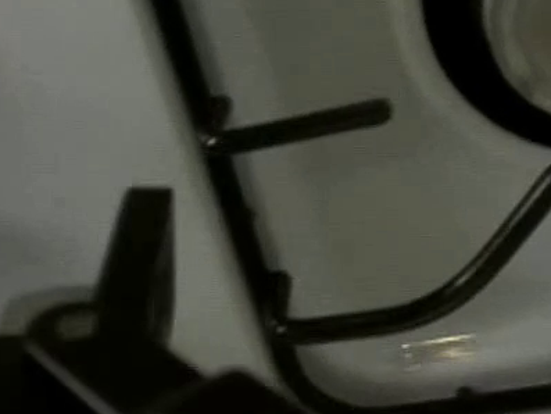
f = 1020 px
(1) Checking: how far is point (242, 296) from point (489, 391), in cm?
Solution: about 8.2 centimeters
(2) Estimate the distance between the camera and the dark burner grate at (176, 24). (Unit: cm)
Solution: about 27.1 centimeters
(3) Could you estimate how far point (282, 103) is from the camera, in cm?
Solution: about 29.7 centimeters
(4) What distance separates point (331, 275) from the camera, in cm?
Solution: about 32.3 centimeters
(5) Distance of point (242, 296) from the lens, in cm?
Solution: about 30.8 centimeters
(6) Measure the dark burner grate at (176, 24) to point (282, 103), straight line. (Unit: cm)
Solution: about 4.3 centimeters
